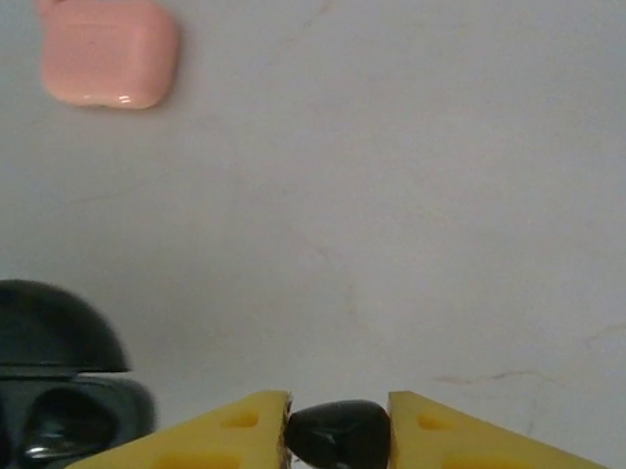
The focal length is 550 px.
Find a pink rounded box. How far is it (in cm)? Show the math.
Pixel: (112, 49)
Endpoints: (45, 42), (178, 50)
Size in the image = √((178 − 45)² + (50 − 42)²) = 133 px
Actual size ≈ 5.7 cm
Depth = focal length × actual size ÷ size in the image = 550 × 5.7 ÷ 133 = 23.6 cm
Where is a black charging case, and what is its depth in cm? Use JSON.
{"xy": [21, 413], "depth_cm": 10.9}
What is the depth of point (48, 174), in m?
0.248
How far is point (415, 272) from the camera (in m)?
0.203
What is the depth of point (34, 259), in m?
0.247
